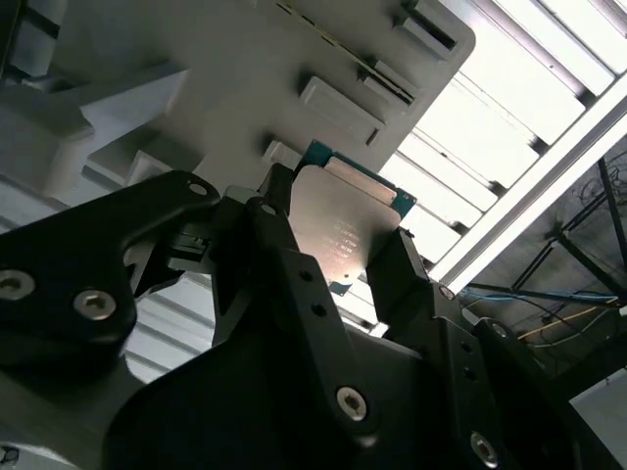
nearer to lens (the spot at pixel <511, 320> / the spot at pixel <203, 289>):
spot at pixel <203, 289>
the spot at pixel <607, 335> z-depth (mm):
1432
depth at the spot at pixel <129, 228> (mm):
80
